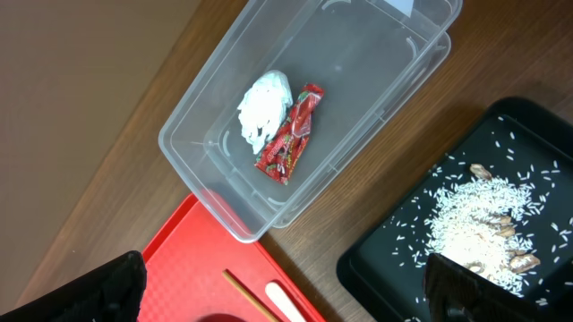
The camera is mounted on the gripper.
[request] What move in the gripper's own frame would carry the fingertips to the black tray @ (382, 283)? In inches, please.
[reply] 4.7 inches to the right / 8.4 inches down / 7.4 inches forward
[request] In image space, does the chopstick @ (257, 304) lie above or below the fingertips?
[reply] below
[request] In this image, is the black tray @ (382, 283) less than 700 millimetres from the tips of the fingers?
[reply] yes
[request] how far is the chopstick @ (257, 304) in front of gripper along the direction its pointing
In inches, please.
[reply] 8.5 inches
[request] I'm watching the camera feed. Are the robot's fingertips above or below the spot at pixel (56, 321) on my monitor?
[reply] above
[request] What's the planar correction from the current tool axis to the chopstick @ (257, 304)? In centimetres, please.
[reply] 3.9 centimetres to the left / 28.7 centimetres down
